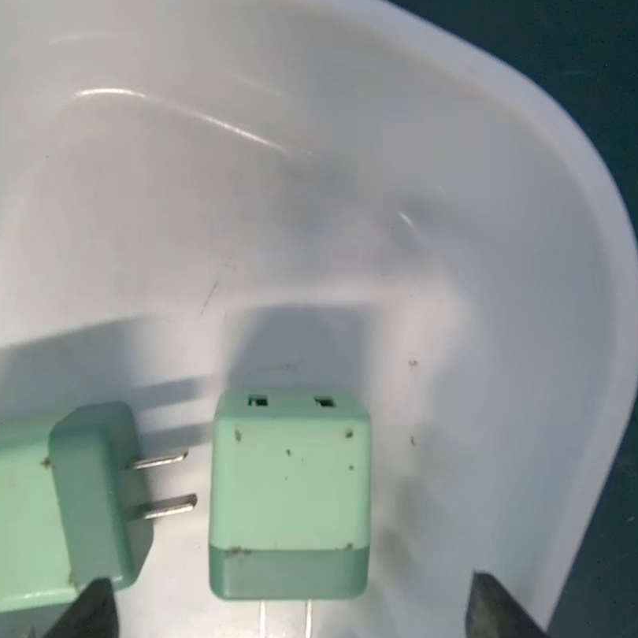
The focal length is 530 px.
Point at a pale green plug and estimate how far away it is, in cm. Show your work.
Position in the image: (290, 506)
Edge pixels: (211, 492), (369, 496)
Size in pixels = √((369 − 211)² + (496 − 492)²) = 158 px
Actual size ≈ 3.9 cm
Distance from the camera = focal length × actual size / size in pixels = 530 × 3.9 / 158 = 13.1 cm
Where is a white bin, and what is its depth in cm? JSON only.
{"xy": [79, 157], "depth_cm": 15.3}
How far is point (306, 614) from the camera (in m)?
0.166
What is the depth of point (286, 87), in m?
0.134
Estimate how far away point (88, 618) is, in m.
0.090
